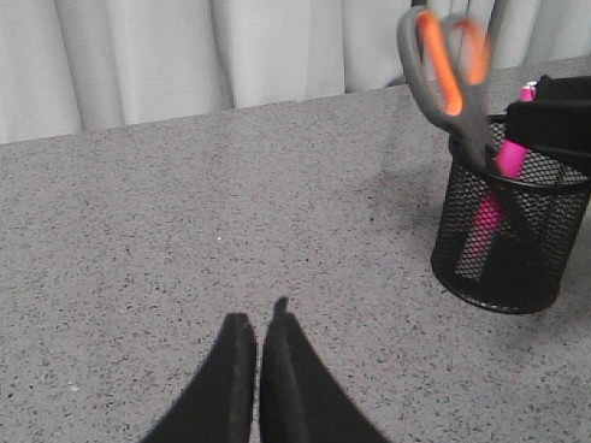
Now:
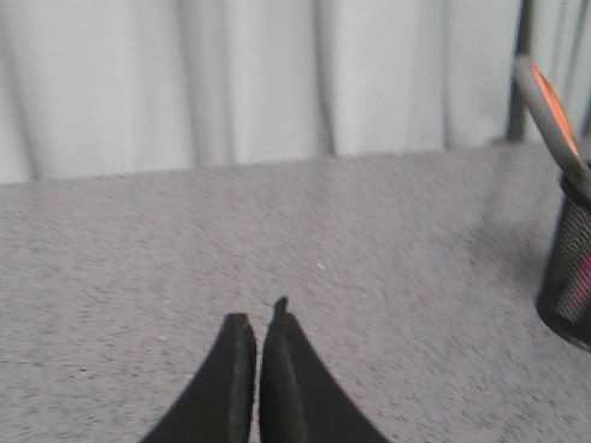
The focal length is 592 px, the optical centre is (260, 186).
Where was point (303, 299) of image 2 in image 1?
[201, 279]
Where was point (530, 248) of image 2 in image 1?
[427, 199]
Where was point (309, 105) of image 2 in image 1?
[201, 56]
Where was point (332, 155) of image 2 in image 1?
[231, 107]
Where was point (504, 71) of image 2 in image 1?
[401, 8]
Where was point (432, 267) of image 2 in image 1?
[333, 229]
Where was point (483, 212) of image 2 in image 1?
[382, 162]
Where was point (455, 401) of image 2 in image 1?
[355, 378]
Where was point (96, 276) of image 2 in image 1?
out of view
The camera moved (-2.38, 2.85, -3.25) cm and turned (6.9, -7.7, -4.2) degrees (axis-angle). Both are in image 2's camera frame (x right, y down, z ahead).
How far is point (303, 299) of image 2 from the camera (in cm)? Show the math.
Match in image 1: (201, 279)
Lens distortion: small
With the camera's turn undone = (201, 279) rotated by (-6.9, 7.7, 4.2) degrees = (271, 351)
Parallax in y = 351 − 299 = 52 px
Pixels from centre = 351 − 186 = 165 px
Depth = (focal length × move down − pixels from centre × move ahead) ÷ parallax = (592 × 2.85 − 165 × (-3.25)) ÷ 52 = (1687.2 − (-536.25)) ÷ 52 = 2223.45 ÷ 52 = 42.8 cm
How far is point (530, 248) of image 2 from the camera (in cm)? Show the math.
Match in image 1: (427, 199)
Lens distortion: small
With the camera's turn undone = (427, 199) rotated by (-6.9, 7.7, 4.2) degrees = (515, 289)
Parallax in y = 289 − 248 = 41 px
Pixels from centre = 289 − 186 = 103 px
Depth = (focal length × move down − pixels from centre × move ahead) ÷ parallax = (592 × 2.85 − 103 × (-3.25)) ÷ 41 = (1687.2 − (-334.75)) ÷ 41 = 2021.95 ÷ 41 = 49.3 cm
